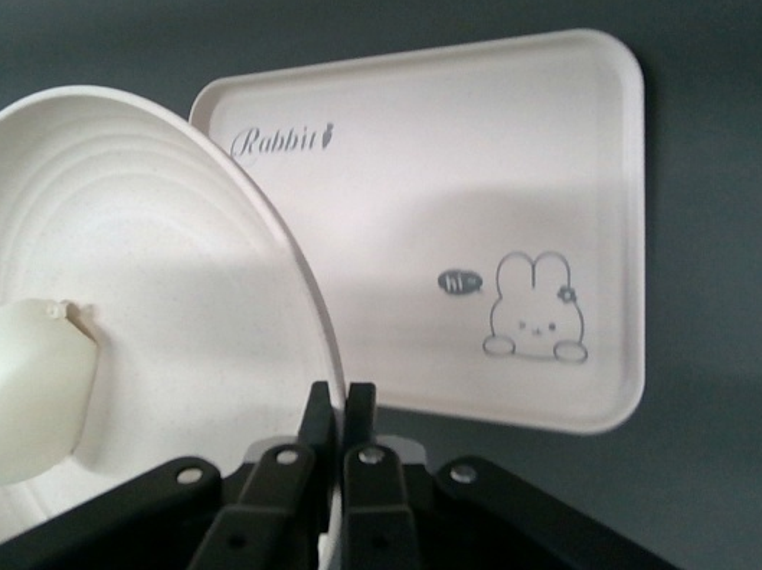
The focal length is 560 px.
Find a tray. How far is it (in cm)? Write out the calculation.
Pixel: (480, 196)
Edge pixels: (410, 53), (460, 416)
Size in the image = sqrt((460 - 410)^2 + (416 - 53)^2) = 366 px
Physical size: about 22.7 cm
Depth = focal length * physical size / size in the image = 560 * 22.7 / 366 = 34.7 cm
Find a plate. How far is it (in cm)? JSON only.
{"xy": [150, 268], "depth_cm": 18.9}
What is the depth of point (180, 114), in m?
0.425
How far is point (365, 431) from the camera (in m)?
0.132
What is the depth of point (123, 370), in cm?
20.3
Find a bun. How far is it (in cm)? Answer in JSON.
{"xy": [12, 397], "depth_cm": 17.9}
